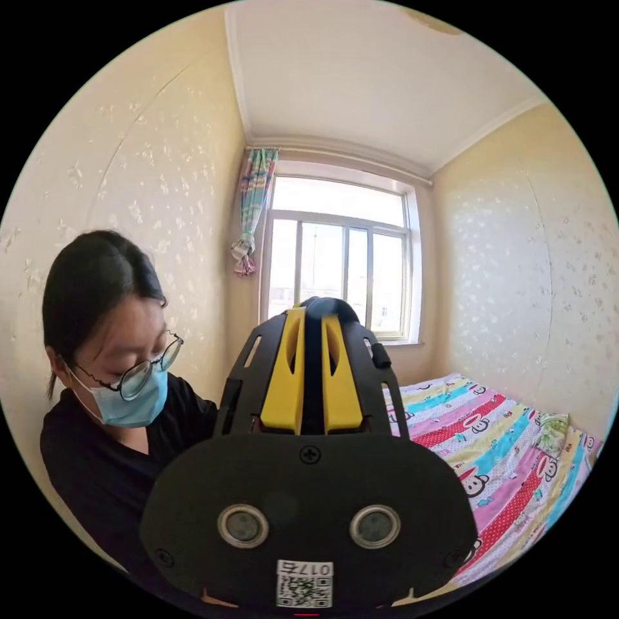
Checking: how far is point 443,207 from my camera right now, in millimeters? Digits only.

1635

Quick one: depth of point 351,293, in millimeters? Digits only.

2000

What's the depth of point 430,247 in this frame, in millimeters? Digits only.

1842

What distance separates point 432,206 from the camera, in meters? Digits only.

1.805

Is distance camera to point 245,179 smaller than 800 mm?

no

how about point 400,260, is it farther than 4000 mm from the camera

no

